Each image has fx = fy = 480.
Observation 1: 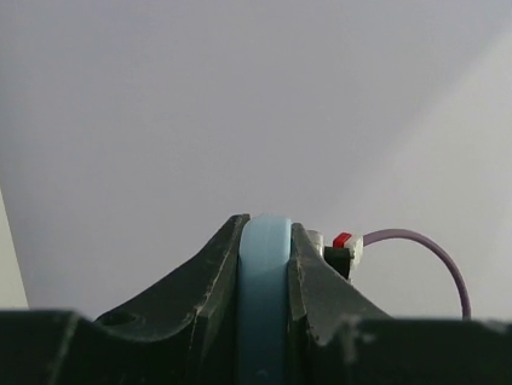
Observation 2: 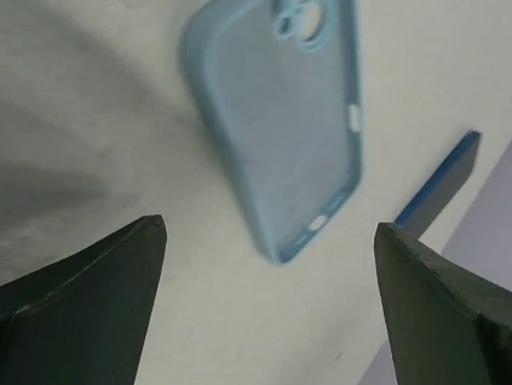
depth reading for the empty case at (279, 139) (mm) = 212
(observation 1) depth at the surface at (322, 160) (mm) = 826
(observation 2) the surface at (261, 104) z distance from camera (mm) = 190
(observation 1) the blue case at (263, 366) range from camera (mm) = 109
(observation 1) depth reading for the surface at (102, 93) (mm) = 786
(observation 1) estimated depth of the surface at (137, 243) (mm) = 800
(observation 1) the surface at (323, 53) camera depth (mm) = 818
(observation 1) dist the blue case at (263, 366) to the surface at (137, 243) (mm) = 719
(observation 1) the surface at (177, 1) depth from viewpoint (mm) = 791
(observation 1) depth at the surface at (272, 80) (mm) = 811
